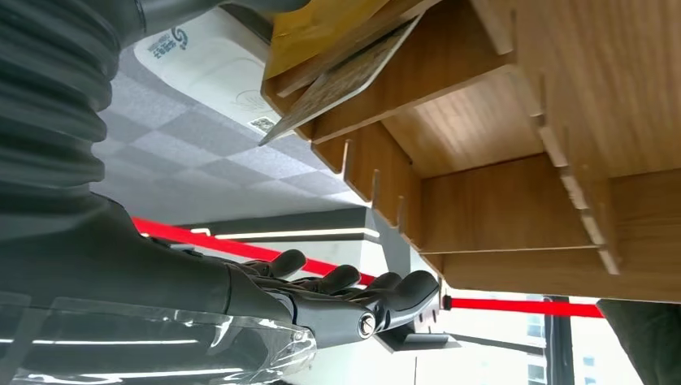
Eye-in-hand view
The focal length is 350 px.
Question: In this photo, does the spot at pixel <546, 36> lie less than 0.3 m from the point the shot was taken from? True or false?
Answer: true

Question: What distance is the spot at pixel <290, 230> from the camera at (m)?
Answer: About 4.057 m.

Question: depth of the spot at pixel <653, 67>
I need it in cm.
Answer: 13.0 cm, roughly.

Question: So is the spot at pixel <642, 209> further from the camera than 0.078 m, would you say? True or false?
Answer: true

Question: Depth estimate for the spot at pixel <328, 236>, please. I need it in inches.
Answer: 143.2 in.

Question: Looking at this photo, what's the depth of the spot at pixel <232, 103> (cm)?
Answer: Roughly 24.2 cm from the viewpoint.

